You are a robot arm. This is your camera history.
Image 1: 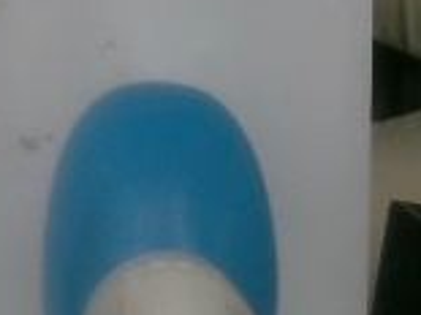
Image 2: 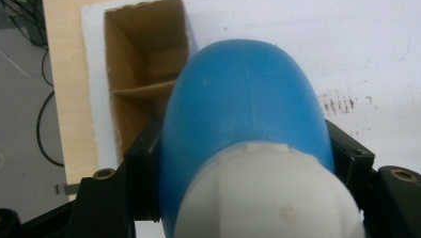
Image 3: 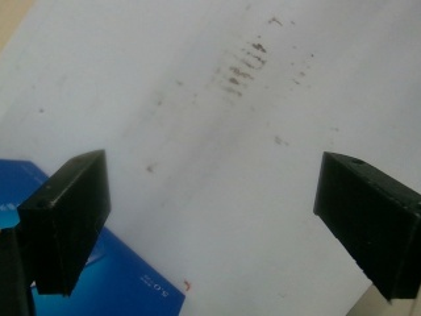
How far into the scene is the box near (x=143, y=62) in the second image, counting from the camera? 16.2 in.
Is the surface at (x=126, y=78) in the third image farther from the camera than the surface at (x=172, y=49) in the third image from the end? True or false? True.
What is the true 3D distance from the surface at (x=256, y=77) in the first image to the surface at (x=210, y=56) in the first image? 0.9 in.
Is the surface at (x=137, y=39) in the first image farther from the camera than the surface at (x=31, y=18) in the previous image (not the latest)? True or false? False.
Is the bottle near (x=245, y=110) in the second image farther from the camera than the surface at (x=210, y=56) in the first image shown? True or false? False.
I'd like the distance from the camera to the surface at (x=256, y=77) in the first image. 11.3 in.
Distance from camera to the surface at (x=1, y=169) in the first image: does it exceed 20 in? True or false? False.
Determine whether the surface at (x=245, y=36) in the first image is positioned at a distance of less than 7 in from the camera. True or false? False.
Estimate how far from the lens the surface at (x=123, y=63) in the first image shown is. 10.9 in.
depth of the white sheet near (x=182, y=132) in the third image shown 12.5 in.
